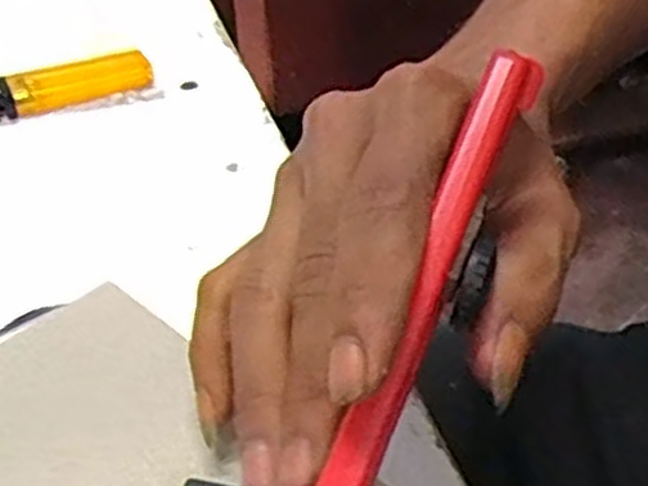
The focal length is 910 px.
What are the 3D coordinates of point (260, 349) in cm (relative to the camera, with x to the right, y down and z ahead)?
(-1.5, 2.5, 21.7)

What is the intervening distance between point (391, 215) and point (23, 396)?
0.14 meters

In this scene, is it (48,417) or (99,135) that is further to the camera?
(99,135)

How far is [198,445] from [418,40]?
0.50 metres

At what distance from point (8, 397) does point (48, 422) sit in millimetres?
17

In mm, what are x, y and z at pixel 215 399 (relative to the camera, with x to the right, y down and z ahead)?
(-29, 41, 239)

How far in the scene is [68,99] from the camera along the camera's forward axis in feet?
1.39

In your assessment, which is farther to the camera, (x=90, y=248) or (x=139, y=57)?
(x=90, y=248)

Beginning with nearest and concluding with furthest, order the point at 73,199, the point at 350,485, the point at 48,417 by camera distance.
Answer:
1. the point at 350,485
2. the point at 48,417
3. the point at 73,199

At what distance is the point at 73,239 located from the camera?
477mm

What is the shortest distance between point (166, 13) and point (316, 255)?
54.7 cm

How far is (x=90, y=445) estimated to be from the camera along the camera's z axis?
0.836 ft

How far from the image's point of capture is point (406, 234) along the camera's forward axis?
19.1 centimetres

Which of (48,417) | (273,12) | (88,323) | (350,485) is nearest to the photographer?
(350,485)

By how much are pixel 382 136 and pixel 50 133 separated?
0.25 metres

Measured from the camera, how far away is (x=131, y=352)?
281 millimetres

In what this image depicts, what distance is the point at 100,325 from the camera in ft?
0.96

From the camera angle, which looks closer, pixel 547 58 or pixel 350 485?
pixel 350 485

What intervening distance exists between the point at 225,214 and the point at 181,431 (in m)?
0.26

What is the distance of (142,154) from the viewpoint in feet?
1.47

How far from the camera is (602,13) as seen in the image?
12.65 inches

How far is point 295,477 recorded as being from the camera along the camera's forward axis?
19.8 centimetres

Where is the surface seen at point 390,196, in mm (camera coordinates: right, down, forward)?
(14, -10, 196)
